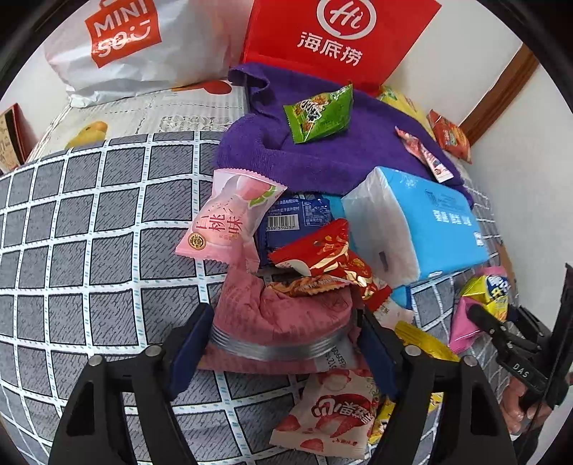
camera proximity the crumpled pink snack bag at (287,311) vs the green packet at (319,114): The crumpled pink snack bag
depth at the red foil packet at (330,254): 122 mm
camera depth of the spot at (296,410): 103 mm
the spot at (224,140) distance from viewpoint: 147 mm
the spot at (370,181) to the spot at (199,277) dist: 136 mm
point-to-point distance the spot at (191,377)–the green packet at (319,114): 229 mm
